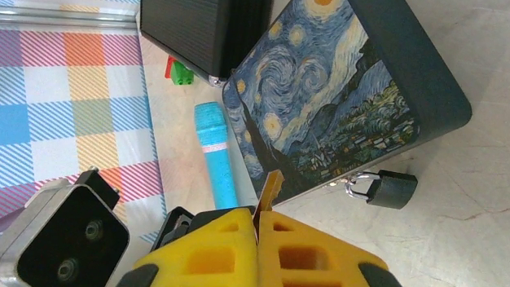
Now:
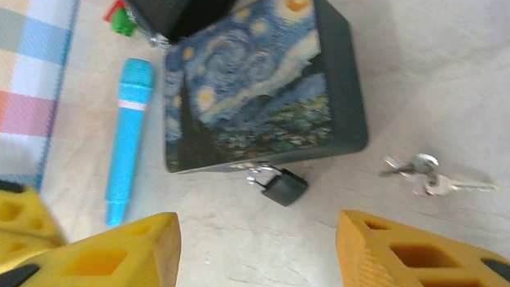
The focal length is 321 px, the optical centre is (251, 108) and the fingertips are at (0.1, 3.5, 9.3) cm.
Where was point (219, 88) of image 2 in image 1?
[281, 111]
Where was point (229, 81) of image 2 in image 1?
[288, 102]
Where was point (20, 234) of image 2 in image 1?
out of view
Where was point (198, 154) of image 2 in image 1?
[285, 184]
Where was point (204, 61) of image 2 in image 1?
[258, 89]
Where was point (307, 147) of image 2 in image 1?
[395, 148]
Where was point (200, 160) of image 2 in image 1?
[290, 189]
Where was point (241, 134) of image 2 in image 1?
[319, 153]
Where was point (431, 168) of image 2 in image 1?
out of view
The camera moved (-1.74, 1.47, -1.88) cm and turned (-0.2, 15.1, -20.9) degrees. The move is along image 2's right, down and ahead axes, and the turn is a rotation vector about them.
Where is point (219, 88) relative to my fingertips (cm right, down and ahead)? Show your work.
Same point in image 1: (281, 111)
Lens distortion: small
Corrected for the turn = (281, 111) rotated by (0.2, -15.1, 20.9) degrees = (195, 105)
Parallax in x = 195 - 219 = -24 px
Pixels from centre = 195 - 251 = -56 px
Depth = (focal length * move right - pixels from centre * move ahead) / parallax = (321 * (-1.74) - (-56) * (-1.88)) / (-24) = (-558.54 - 105.28) / (-24) = -663.82 / (-24) = 27.7 cm
Right of the camera = (x - centre x) * depth / focal length = (219 - 251) * 27.7 / 321 = -2.8 cm
Down from the camera = (y - centre y) * depth / focal length = (88 - 108) * 27.7 / 321 = -1.7 cm
Offset = (right, down, depth) - fingertips = (-2.8, -1.7, 27.7) - (0.1, 3.5, 9.3) = (-2.9, -5.2, 18.4) cm
Would closing now pinch that exact spot? no
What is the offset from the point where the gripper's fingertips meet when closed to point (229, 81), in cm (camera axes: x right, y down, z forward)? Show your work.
Same point in image 1: (288, 102)
Lens distortion: small
Corrected for the turn = (288, 102) rotated by (0.2, -15.1, 20.9) degrees = (205, 99)
Parallax in x = 205 - 229 = -24 px
Pixels from centre = 205 - 251 = -46 px
Depth = (focal length * move right - pixels from centre * move ahead) / parallax = (321 * (-1.74) - (-46) * (-1.88)) / (-24) = (-558.54 - 86.48) / (-24) = -645.02 / (-24) = 26.9 cm
Right of the camera = (x - centre x) * depth / focal length = (229 - 251) * 26.9 / 321 = -1.8 cm
Down from the camera = (y - centre y) * depth / focal length = (81 - 108) * 26.9 / 321 = -2.3 cm
Offset = (right, down, depth) - fingertips = (-1.8, -2.3, 26.9) - (0.1, 3.5, 9.3) = (-1.9, -5.8, 17.6) cm
Would closing now pinch that exact spot? no
